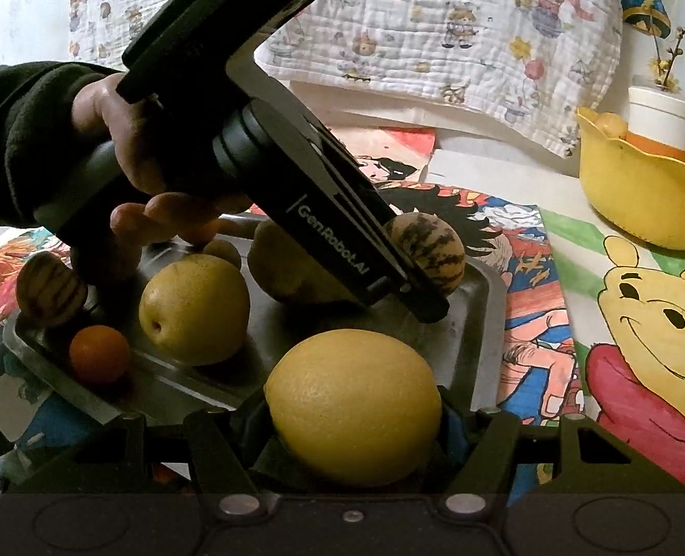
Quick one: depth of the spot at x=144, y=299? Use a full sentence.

From where the picture was taken, the spot at x=144, y=299 is about 16.5 centimeters away.

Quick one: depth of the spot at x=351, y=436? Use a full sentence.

From where the picture was taken, the spot at x=351, y=436 is about 9.7 centimeters away.

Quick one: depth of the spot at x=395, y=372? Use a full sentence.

From where the picture was taken, the spot at x=395, y=372 is about 10.7 centimeters away.

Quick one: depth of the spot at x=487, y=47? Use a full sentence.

From where the picture was taken, the spot at x=487, y=47 is about 37.9 centimeters away.

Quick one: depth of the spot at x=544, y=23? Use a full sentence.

From where the picture was taken, the spot at x=544, y=23 is about 32.9 centimeters away.

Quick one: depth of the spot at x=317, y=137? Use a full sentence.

From where the picture was taken, the spot at x=317, y=137 is about 17.9 centimeters away.

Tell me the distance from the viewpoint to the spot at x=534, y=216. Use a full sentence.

The spot at x=534, y=216 has a depth from the camera of 32.7 centimeters.

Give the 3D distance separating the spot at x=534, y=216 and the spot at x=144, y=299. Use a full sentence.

Between the spot at x=534, y=216 and the spot at x=144, y=299, the distance is 32.3 centimeters.

